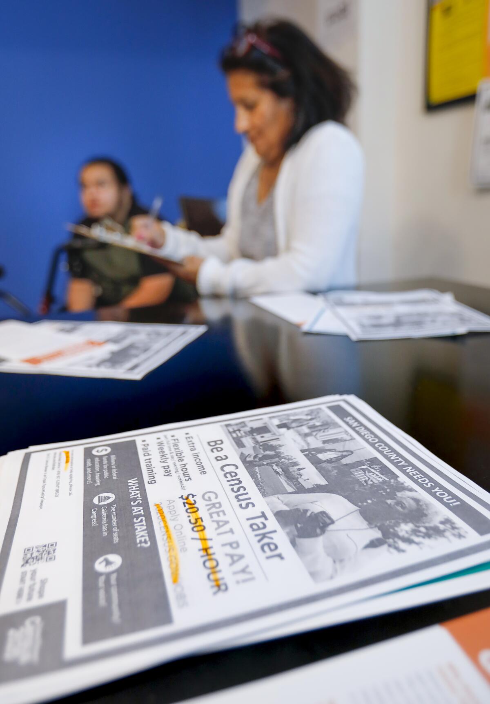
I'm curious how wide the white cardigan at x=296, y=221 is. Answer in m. My estimate is 0.39 m.
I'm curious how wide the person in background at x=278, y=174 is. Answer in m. My estimate is 0.45 m.
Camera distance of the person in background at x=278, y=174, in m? It's roughly 1.21 m from the lens.
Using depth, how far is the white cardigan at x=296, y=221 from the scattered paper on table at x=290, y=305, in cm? About 35 cm.
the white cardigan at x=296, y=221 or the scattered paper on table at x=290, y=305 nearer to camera The scattered paper on table is closer.
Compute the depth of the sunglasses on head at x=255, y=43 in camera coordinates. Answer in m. About 1.15 m.
